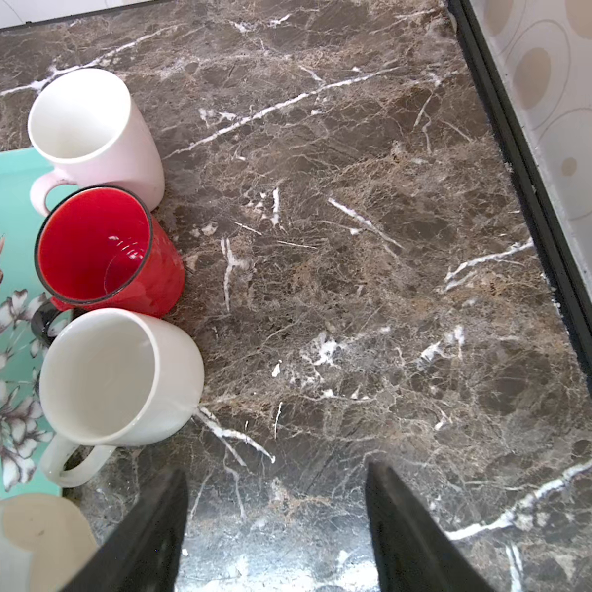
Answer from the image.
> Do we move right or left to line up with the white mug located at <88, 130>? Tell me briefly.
Confirmed: left.
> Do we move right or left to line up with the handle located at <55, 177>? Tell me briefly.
Confirmed: left.
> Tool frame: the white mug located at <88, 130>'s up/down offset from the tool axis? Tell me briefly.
Shift 3.1 in up to line up.
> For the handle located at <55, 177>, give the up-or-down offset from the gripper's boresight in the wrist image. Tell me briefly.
It's 1.9 in up.
